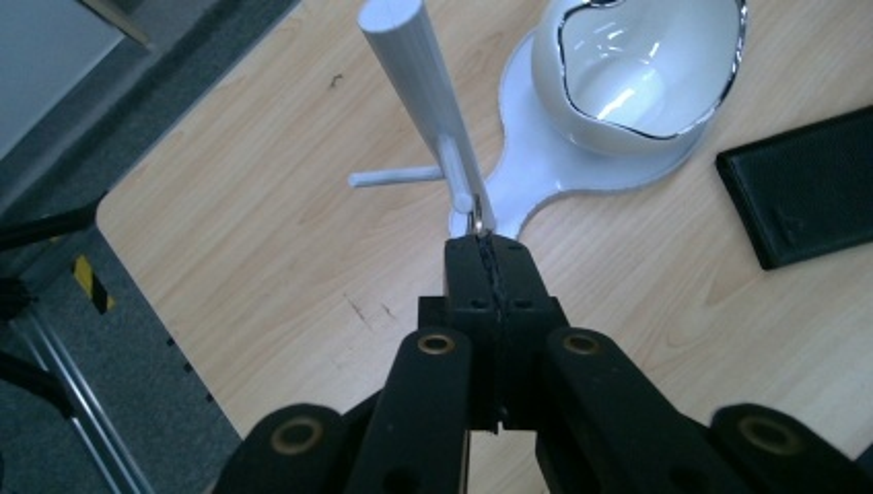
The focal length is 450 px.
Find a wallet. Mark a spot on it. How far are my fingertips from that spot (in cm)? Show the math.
Where the fingertips would meet: pixel (474, 276), depth: about 11.4 cm
Wallet: pixel (795, 175), depth: about 32.1 cm
Ahead = object depth - fingertip depth = 32.1 - 11.4 = 20.7 cm
Right of the fingertips: about 25.0 cm
Down from the fingertips: about -5.9 cm
Distance = sqrt(ahead^2 + right^2 + down^2) = sqrt(20.7^2 + 25.0^2 + (-5.9)^2) = 33.0 cm
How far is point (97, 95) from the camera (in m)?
1.280
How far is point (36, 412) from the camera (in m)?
1.143
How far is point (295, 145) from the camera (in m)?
0.427
